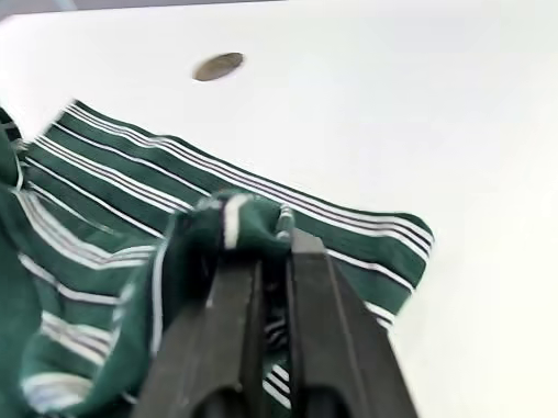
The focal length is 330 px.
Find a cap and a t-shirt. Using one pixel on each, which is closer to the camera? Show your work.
Cap: pixel (219, 67), depth: about 33.2 cm
T-shirt: pixel (69, 230), depth: about 20.0 cm
Depths: 20.0 < 33.2
Closer: t-shirt
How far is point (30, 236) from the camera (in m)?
0.192
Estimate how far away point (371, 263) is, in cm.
15.4
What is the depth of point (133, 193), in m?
0.220
